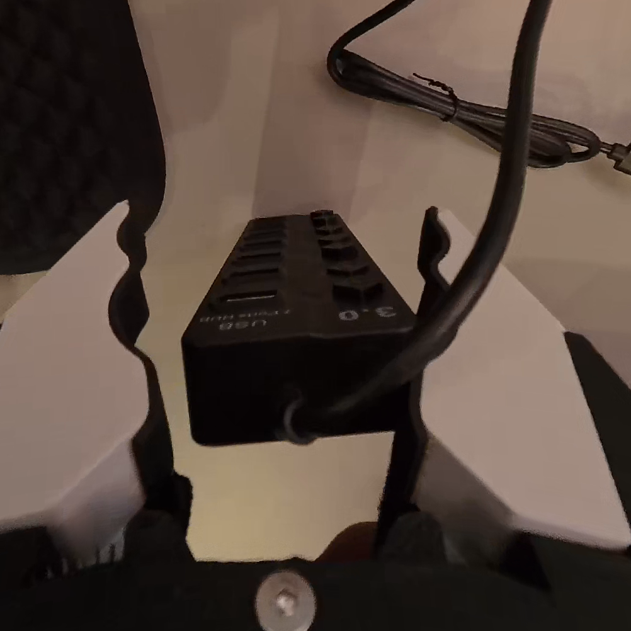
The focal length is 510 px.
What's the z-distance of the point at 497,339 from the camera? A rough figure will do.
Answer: 9 cm.
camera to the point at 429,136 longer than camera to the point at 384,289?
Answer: Yep.
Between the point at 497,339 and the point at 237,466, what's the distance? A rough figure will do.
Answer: 24 cm.
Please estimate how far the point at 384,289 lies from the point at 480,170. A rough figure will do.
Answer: 16 cm.
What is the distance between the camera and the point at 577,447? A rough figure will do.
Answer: 7 cm.
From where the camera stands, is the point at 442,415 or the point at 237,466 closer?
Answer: The point at 442,415.
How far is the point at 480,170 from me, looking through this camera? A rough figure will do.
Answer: 25 cm.
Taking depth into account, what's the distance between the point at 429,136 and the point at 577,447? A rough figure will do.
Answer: 20 cm.
